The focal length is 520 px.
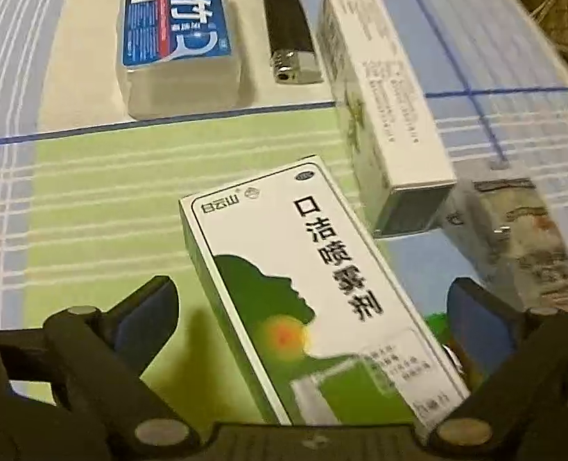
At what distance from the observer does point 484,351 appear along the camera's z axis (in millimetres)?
121

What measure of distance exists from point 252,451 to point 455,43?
280 millimetres

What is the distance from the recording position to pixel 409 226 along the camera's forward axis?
210 millimetres

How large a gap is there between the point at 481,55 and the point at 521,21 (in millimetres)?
59

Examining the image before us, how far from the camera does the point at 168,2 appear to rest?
229 millimetres

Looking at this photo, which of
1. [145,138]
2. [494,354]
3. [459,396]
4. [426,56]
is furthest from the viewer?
[426,56]

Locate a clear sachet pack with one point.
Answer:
(526, 239)

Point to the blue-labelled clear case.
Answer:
(179, 39)

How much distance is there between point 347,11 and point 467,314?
158mm

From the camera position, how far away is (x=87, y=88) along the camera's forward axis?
24.0 cm

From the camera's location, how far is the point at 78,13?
0.877 feet

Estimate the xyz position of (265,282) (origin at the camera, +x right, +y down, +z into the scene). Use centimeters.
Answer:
(-0.6, 1.7, 16.5)

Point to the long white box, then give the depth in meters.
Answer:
(384, 108), 0.198 meters

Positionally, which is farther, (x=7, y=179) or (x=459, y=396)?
(x=7, y=179)

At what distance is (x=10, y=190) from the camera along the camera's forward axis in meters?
0.21

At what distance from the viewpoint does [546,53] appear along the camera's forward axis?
0.29m

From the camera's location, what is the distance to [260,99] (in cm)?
24.5

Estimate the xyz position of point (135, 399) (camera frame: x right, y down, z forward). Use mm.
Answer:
(-22, 26, 73)

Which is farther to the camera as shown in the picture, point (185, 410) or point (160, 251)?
point (160, 251)

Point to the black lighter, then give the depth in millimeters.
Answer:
(290, 39), 258 millimeters

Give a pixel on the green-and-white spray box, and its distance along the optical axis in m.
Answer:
(322, 295), 0.164 m

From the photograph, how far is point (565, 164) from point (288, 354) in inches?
7.30
